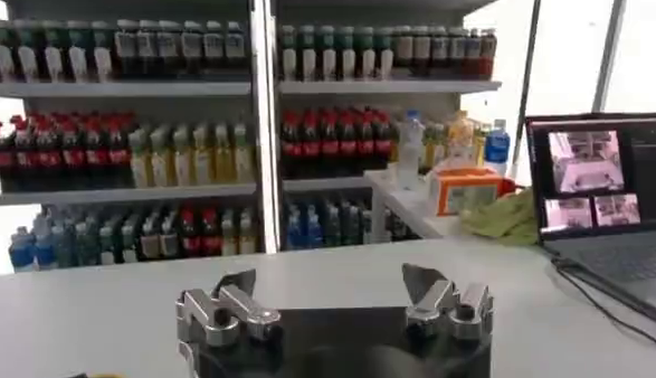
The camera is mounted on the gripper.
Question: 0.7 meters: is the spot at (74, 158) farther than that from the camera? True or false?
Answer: True

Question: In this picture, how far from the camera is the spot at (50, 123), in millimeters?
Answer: 1294 millimeters

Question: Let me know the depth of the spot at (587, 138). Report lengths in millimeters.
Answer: 736 millimeters

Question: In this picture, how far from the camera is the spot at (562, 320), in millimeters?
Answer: 482 millimeters

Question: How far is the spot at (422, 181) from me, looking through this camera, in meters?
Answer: 1.161 meters

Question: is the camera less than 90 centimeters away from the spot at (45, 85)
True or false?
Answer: False

